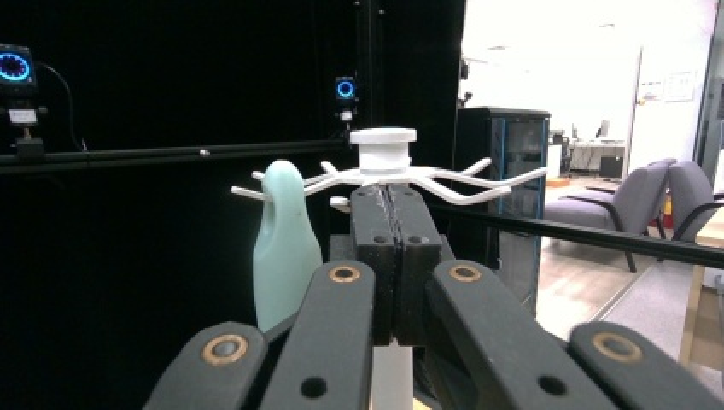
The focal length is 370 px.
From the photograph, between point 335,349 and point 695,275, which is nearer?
point 335,349

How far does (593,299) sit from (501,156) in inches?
59.63

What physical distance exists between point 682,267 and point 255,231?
321.6cm

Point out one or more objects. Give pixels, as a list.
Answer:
- white hook ring [385,144]

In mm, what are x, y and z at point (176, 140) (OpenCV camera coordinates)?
(-511, -177, 1026)

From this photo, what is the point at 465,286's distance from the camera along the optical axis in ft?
0.23

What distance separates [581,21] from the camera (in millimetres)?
4141

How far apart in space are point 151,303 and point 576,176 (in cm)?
474.5

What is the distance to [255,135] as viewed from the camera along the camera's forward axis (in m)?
1.19

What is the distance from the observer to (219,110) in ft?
3.60

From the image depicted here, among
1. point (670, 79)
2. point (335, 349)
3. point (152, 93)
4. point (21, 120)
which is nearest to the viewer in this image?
point (335, 349)

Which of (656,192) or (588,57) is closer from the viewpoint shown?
(656,192)

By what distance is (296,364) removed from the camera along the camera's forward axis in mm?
52

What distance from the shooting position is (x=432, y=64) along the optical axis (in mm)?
1279

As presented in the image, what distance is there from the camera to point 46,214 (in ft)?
2.90

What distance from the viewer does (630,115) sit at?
12.666 feet

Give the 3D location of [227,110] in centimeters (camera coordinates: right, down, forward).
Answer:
(-40.0, -28.4, 111.5)

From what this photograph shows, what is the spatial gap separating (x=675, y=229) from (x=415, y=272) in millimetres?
3842
